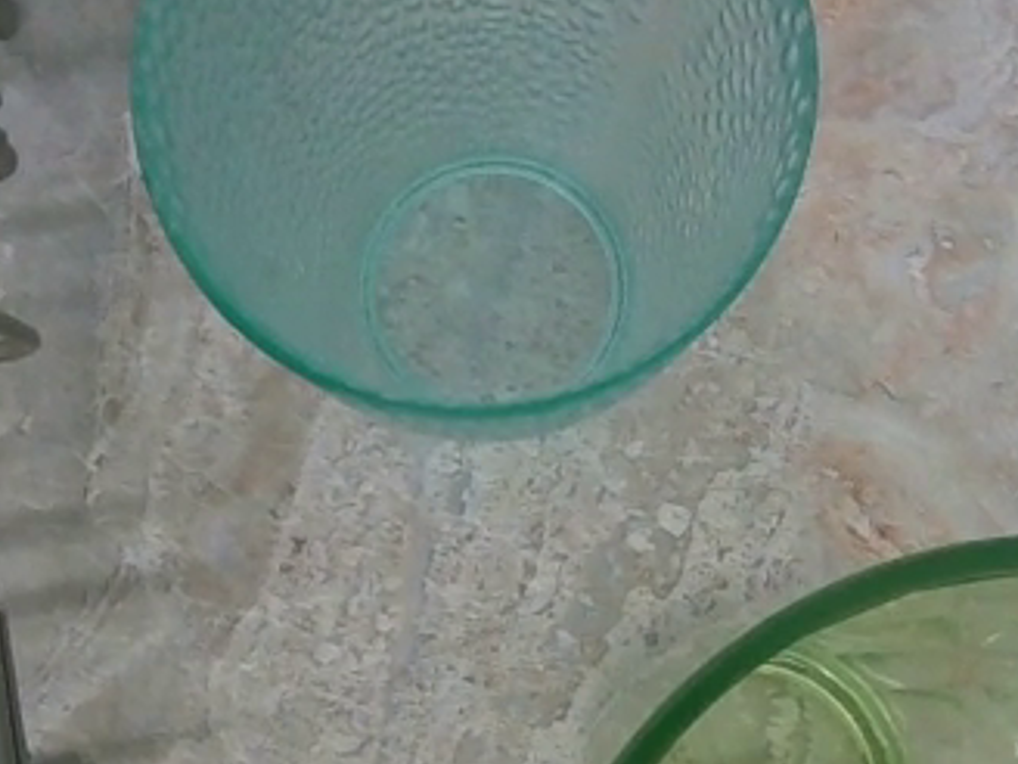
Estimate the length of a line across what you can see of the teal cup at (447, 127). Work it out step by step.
Physical size ≈ 7.6 cm
Edge pixels: (128, 127), (814, 127)
Apparent size = 814 − 128 = 686 px
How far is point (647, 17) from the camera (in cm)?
16.6
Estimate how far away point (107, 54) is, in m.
0.235
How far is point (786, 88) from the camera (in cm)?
13.8
